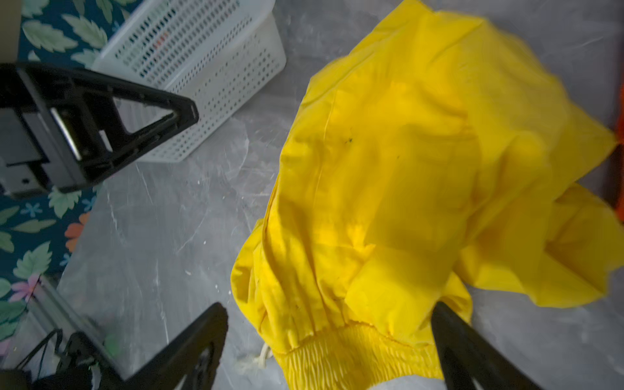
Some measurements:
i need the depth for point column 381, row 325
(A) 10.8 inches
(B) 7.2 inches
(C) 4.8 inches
B
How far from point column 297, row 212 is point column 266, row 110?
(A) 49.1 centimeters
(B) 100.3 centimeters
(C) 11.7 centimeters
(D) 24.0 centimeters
D
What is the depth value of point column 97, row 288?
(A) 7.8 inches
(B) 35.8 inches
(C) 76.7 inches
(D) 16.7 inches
D
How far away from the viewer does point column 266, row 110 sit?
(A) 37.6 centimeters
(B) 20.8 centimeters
A
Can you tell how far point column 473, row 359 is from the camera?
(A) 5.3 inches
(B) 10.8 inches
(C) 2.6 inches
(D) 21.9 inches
C
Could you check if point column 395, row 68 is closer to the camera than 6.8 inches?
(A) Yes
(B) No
B
